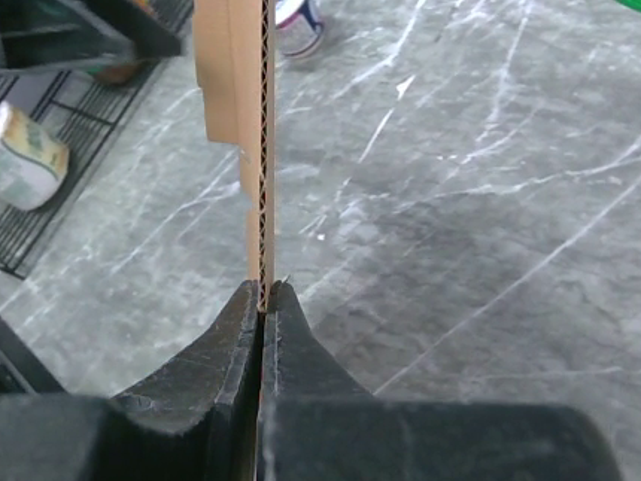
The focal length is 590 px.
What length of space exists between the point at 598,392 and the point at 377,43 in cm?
37.3

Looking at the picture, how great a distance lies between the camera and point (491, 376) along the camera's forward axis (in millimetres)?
409

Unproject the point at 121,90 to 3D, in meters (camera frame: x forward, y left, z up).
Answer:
(0.737, 0.257, 0.195)

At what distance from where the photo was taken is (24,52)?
34.9cm

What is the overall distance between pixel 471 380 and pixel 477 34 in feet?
1.014

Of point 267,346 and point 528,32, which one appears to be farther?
point 528,32

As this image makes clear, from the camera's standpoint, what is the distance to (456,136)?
0.498 metres

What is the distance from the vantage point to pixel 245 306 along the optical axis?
12.3 centimetres

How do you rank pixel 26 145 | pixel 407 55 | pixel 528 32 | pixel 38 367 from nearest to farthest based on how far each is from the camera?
pixel 528 32
pixel 407 55
pixel 38 367
pixel 26 145

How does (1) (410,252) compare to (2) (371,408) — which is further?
(1) (410,252)

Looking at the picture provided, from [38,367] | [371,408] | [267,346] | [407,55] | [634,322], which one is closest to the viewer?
[371,408]

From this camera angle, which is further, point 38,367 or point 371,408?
point 38,367

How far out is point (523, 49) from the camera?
0.504 metres

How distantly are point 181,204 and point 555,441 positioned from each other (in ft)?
1.967

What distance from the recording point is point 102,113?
2.419ft

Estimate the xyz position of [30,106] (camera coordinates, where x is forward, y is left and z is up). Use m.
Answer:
(0.805, 0.414, 0.191)

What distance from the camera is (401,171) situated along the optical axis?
1.667 ft

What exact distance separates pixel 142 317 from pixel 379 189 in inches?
10.31

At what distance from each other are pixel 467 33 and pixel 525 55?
6.3 cm

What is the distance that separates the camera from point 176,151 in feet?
2.125

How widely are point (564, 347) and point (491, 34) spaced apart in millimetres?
285

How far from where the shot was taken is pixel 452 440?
0.108 feet

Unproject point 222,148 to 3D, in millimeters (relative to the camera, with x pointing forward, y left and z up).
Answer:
(618, 104, 99)
